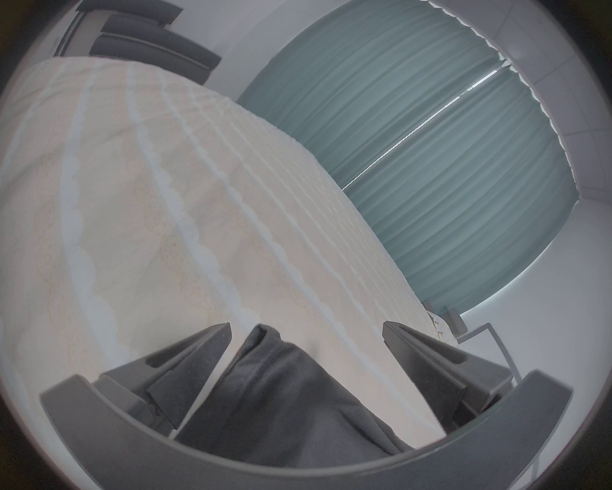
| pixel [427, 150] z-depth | 40.4 inches |
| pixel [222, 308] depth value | 3.9 inches |
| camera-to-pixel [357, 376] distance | 5.9 inches |
